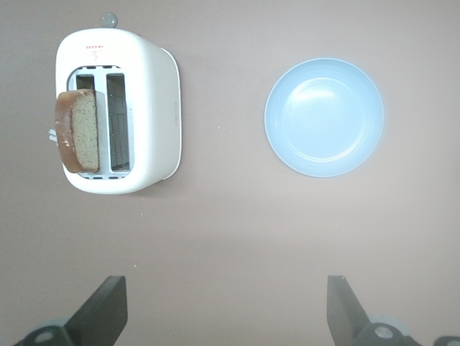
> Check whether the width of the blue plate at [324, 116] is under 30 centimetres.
Yes
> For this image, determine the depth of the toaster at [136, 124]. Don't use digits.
Forty-five centimetres
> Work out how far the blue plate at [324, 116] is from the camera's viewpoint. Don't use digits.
Fifty-eight centimetres
